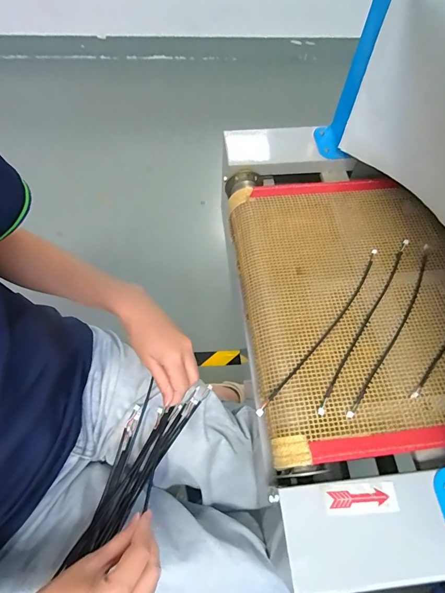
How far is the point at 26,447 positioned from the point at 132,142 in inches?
90.88

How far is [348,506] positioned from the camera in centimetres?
31.8

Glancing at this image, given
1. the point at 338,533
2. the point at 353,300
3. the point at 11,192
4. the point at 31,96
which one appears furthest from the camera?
the point at 31,96

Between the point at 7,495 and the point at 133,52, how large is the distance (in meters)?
2.219

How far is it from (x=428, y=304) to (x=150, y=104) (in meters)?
2.186

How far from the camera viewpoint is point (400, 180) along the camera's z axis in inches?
18.71

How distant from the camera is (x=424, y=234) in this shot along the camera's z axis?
18.87 inches

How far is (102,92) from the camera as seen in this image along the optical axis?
2.045m

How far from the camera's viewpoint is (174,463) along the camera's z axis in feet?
1.438

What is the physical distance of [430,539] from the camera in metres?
0.307

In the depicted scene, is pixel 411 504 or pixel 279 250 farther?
pixel 279 250

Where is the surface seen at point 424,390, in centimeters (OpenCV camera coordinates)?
(23.3, 10.8, 38.7)

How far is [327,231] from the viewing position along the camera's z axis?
498 mm

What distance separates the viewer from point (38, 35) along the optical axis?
188.5 cm

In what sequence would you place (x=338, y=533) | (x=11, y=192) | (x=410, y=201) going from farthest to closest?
(x=410, y=201) → (x=11, y=192) → (x=338, y=533)

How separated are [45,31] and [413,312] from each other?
2469 millimetres

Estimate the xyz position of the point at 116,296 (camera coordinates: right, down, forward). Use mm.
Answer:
(-120, 0, 379)

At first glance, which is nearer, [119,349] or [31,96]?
[119,349]

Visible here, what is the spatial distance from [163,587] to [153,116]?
7.726 ft

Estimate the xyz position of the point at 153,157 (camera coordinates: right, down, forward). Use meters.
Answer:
(-0.478, -0.965, 2.330)

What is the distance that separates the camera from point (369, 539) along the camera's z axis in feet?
1.003

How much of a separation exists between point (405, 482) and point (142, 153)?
7.887ft

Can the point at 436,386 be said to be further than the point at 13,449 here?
Yes
